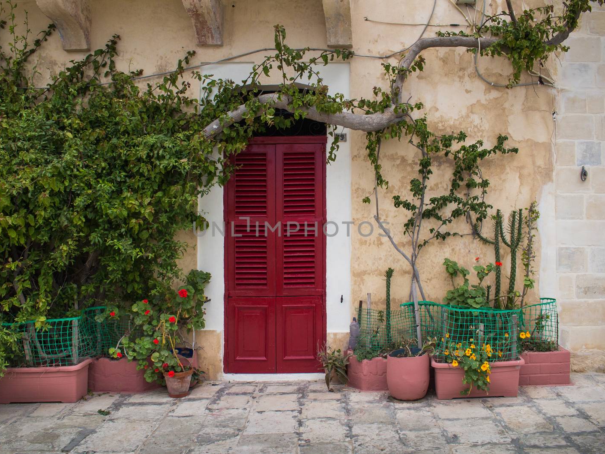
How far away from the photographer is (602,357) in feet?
19.1

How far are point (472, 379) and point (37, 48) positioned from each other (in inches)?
232

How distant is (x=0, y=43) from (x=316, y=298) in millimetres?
4678

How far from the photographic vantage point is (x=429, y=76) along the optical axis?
5.80 m

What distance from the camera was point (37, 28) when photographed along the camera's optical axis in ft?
19.4

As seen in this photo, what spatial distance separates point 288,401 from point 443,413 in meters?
1.49

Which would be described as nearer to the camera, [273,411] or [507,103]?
[273,411]

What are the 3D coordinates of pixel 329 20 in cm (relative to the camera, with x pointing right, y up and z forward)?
(29, 220, 556)

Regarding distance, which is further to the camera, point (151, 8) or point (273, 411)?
point (151, 8)

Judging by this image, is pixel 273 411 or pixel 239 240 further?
pixel 239 240

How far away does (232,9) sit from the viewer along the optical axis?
585 centimetres

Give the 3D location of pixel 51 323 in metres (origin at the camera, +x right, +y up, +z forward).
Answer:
(-2.54, -0.98, 5.20)

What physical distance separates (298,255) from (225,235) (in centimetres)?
85

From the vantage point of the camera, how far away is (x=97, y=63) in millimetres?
5786

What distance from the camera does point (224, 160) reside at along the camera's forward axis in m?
5.52

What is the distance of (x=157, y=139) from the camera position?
5.12 meters

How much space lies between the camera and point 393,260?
5807 mm

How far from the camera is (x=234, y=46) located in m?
5.84

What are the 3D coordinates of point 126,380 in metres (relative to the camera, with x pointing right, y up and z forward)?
(-1.84, -1.60, 5.40)

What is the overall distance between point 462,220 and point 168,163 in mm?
3216

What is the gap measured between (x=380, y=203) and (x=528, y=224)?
1628 millimetres
